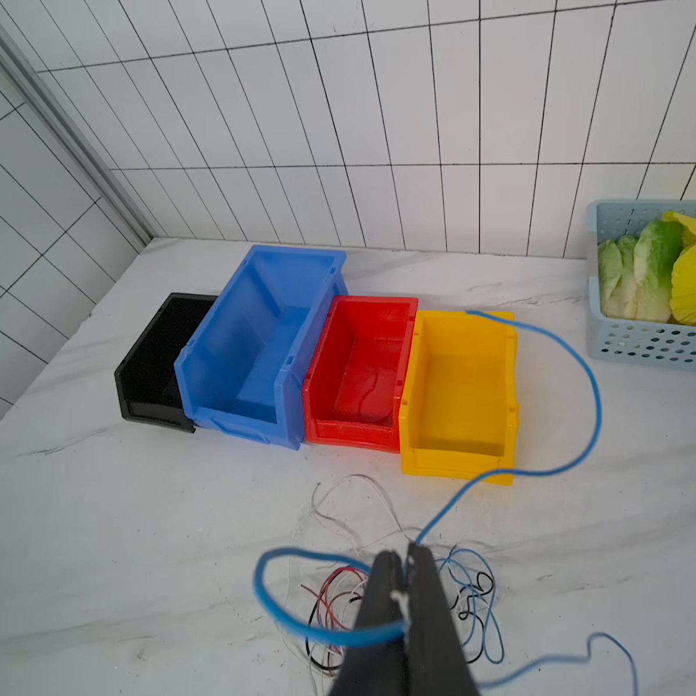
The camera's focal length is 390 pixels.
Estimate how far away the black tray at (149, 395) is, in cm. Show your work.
Real size ≈ 18.5 cm
Opposite edges: (150, 423), (172, 293)
Size in pixels = √((172 − 150)² + (423 − 293)²) = 132 px
Depth = focal length × real size / size in pixels = 390 × 18.5 / 132 = 54.7 cm
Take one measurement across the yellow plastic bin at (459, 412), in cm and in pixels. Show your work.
Real size ≈ 18.0 cm
Opposite edges: (454, 477), (467, 314)
Size in pixels = √((467 − 454)² + (477 − 314)²) = 164 px
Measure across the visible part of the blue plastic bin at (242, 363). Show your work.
Real size ≈ 24.9 cm
Opposite edges: (229, 434), (285, 248)
Size in pixels = √((285 − 229)² + (434 − 248)²) = 194 px
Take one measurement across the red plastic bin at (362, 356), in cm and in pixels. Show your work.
Real size ≈ 18.2 cm
Opposite edges: (347, 445), (366, 297)
Size in pixels = √((366 − 347)² + (445 − 297)²) = 149 px
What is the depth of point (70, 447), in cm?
56.8
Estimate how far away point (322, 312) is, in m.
0.498
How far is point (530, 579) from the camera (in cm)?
38.1
